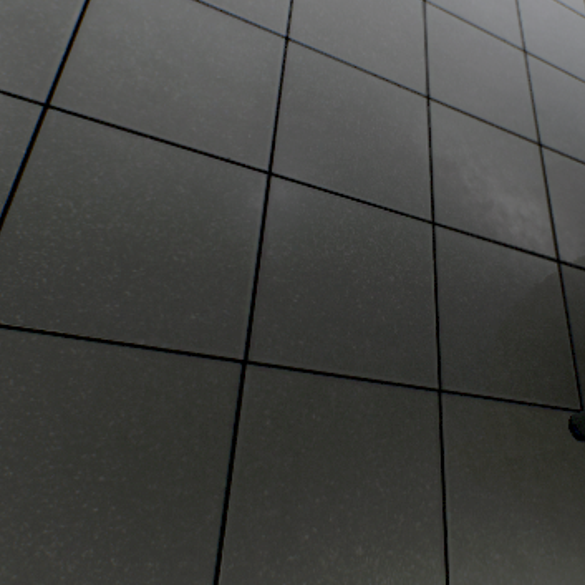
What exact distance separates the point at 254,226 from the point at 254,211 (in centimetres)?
4

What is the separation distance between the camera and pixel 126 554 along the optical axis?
100 cm

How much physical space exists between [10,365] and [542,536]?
4.03 feet

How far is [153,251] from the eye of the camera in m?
1.21

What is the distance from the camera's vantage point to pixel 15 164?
118cm

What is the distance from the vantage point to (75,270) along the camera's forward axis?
3.75 ft

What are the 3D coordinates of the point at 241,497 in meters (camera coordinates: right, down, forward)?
(-0.09, 0.40, 1.08)

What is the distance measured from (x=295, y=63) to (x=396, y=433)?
1084 millimetres

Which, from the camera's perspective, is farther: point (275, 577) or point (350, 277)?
point (350, 277)

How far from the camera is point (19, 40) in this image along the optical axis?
50.7 inches

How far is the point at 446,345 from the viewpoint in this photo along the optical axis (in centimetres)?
137

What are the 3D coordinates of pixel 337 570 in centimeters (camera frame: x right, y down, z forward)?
(10, 56, 109)

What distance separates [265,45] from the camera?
155 cm

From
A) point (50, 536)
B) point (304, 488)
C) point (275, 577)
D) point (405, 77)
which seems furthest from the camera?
point (405, 77)

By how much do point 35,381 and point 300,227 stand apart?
2.13 ft

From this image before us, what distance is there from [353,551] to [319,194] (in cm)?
85

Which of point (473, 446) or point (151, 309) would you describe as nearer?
point (151, 309)

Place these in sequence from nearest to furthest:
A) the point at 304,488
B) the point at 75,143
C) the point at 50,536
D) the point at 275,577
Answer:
the point at 50,536, the point at 275,577, the point at 304,488, the point at 75,143

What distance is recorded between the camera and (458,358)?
4.50ft

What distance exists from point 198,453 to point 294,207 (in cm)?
63

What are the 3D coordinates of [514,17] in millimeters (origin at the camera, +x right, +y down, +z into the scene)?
(967, -1202, 2127)

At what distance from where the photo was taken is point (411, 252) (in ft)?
4.76

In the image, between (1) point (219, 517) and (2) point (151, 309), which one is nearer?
(1) point (219, 517)
